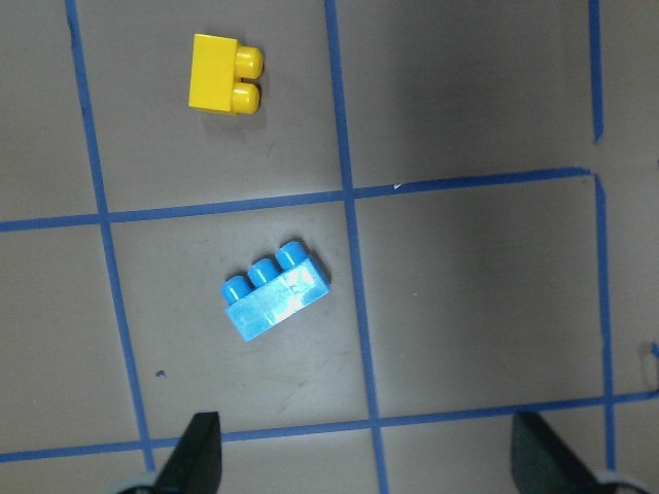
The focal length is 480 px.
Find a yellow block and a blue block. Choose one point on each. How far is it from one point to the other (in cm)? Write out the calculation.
Yellow block: at (220, 62), depth ≈ 41.8 cm
Blue block: at (282, 288), depth ≈ 44.4 cm
Gap in the image plane ≈ 20.7 cm
Depth gap = 44.4 - 41.8 = 2.6 cm
Straight-line distance = √(gap in the image plane² + depth gap²) = √(20.7² + 2.6²) = 20.9 cm
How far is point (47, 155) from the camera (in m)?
0.46
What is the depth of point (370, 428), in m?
0.50
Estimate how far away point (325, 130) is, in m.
0.45
